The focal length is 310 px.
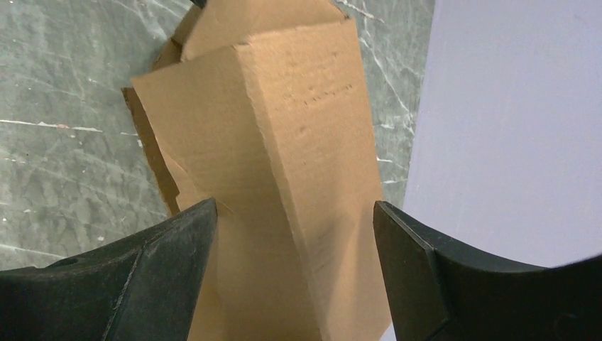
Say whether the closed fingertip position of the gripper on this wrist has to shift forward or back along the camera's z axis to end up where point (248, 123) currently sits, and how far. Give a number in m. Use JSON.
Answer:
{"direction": "back", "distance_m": 0.027}

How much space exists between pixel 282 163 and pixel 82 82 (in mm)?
288

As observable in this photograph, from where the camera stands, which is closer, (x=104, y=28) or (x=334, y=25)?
(x=334, y=25)

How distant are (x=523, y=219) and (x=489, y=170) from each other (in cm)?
8.4

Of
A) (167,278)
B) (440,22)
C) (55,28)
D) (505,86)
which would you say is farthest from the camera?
(440,22)

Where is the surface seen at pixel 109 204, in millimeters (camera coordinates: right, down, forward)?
(-213, 39, 330)

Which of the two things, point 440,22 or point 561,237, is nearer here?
point 561,237

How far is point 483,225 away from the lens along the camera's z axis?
1.548ft

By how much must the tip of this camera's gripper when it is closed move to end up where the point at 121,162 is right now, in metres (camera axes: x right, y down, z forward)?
(-0.194, -0.026, 0.181)

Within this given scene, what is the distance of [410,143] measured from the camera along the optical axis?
57.3cm

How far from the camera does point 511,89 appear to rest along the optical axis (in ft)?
1.48

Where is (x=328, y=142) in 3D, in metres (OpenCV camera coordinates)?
(0.010, -0.013, 0.147)

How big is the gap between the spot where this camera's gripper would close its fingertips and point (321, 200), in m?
0.01

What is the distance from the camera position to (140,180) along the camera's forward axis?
1.123 ft

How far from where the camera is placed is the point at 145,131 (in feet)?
1.06

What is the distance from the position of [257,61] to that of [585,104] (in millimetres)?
452

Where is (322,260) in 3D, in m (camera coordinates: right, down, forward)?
(0.008, 0.044, 0.150)

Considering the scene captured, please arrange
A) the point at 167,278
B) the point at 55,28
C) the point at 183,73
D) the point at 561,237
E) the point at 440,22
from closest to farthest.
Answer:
the point at 167,278 < the point at 183,73 < the point at 55,28 < the point at 561,237 < the point at 440,22

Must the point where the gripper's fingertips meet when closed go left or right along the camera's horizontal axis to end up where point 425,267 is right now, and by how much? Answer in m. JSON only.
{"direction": "right", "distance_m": 0.038}

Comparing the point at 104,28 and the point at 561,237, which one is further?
the point at 561,237

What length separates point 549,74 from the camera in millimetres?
412

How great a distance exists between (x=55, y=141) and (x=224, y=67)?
28.0 cm

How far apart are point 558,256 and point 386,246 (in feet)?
1.32

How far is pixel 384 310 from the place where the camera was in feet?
0.64

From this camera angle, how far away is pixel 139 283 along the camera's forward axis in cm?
8.2

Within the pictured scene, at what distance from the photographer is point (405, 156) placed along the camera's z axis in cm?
57.0

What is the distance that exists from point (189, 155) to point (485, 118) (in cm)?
48.0
